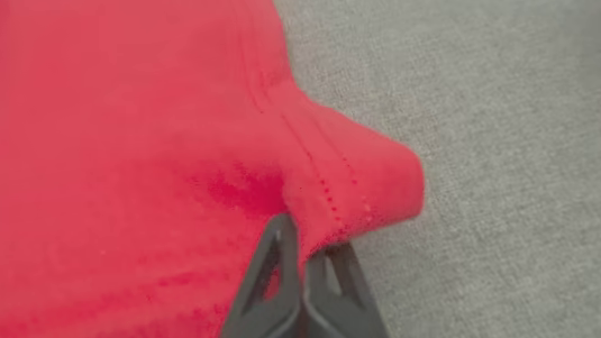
I'd like the distance from the camera to point column 60, row 139. Answer: It's 177 millimetres away.
what depth is point column 392, row 70 at Answer: 193 millimetres or so.
Point column 524, row 118 from point column 175, row 258, distance? Answer: Somewhere around 112 millimetres.
Give the 3D distance separating point column 143, row 222 and point column 60, row 139. Answer: Just about 54 millimetres.
Distance of point column 143, row 222 from camera < 90 millimetres? Answer: no
How far back from the lens is point column 524, row 118? Answer: Roughly 171 millimetres.
How far is point column 577, row 76 from me, looking through this camera? Answer: Somewhere near 177 millimetres.
